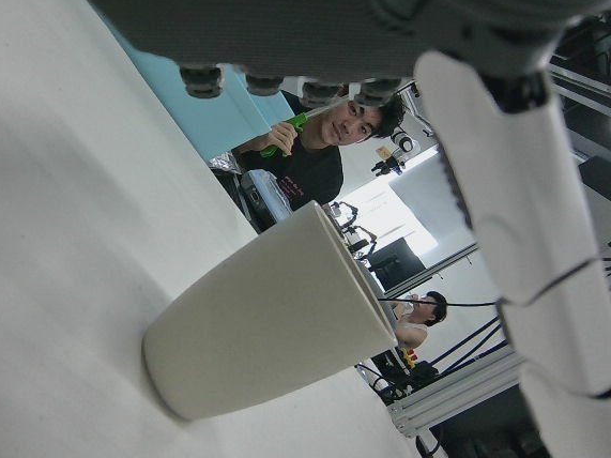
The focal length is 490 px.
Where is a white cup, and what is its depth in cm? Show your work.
Location: (286, 314)
Opposite edges: (222, 261), (291, 391)
Apparent size = √((291 - 222)² + (391 - 261)²) = 147 px
Actual size ≈ 6.7 cm
Distance = focal length × actual size / apparent size = 490 × 6.7 / 147 = 22.3 cm
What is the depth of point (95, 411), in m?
0.19
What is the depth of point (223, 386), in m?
0.22
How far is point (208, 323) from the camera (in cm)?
22.1
